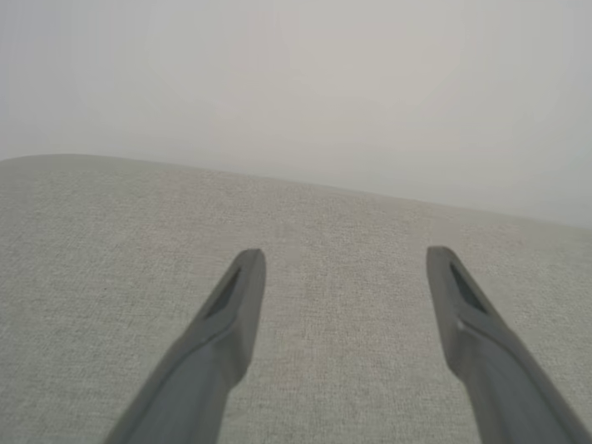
What's nearer the camera in this picture, the surface at (168,140) or the surface at (12,313)?
surface at (12,313)
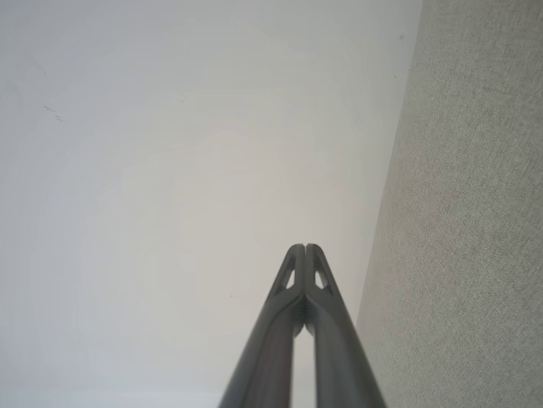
What's nearer the camera in this picture, the surface at (490,314) or the surface at (276,129)?
surface at (490,314)
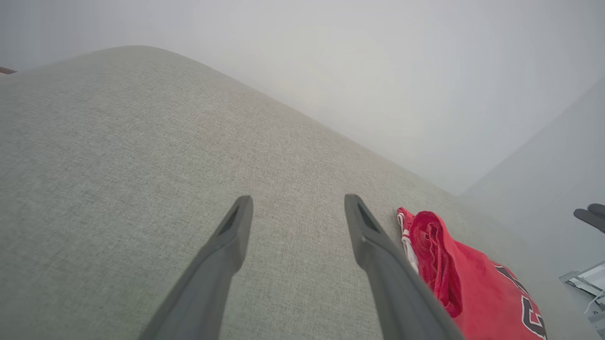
What's nearer the camera in this picture, the surface at (259,135) or the surface at (225,197)?
surface at (225,197)
